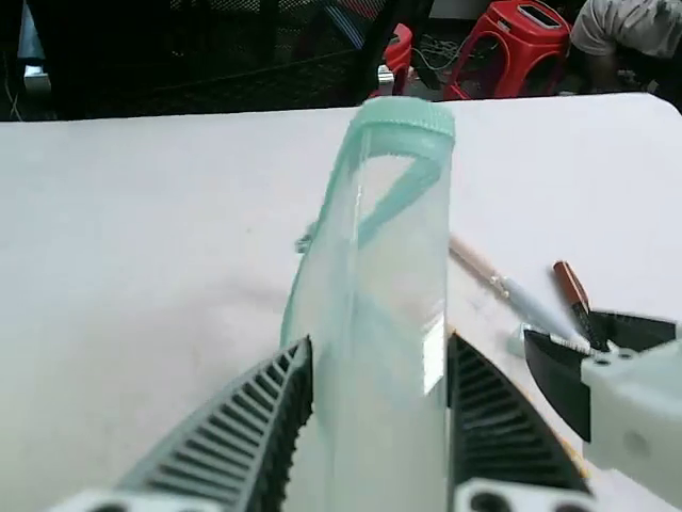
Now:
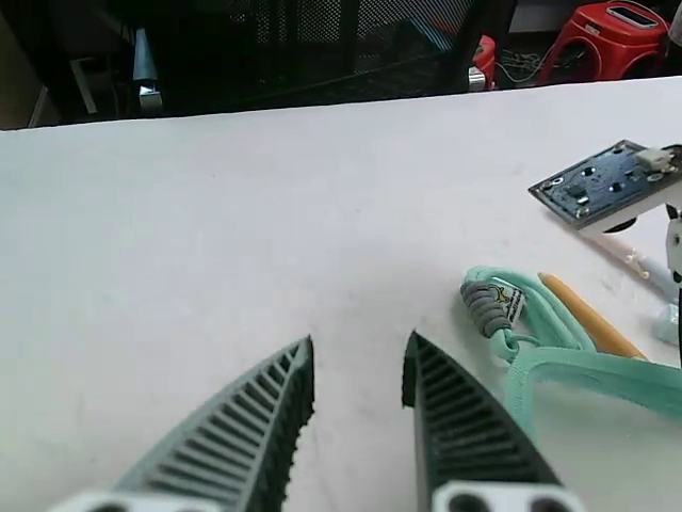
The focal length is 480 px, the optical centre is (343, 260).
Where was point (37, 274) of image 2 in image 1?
out of view
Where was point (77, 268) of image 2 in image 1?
out of view
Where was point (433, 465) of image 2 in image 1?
on the gripper
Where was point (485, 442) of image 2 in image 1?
on the gripper
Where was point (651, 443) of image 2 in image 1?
hidden
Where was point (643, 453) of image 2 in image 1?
hidden
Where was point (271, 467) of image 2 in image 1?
on the gripper
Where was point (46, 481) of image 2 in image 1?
out of view
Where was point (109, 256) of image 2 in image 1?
out of view
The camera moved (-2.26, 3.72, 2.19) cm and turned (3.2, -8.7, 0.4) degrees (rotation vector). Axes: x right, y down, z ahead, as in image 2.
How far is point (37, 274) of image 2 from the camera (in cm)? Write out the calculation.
Same point in image 1: out of view, so can't triangulate
Estimated depth ≈ 31.4 cm
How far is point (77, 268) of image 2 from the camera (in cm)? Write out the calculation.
Same point in image 1: out of view, so can't triangulate
Estimated depth ≈ 31.6 cm
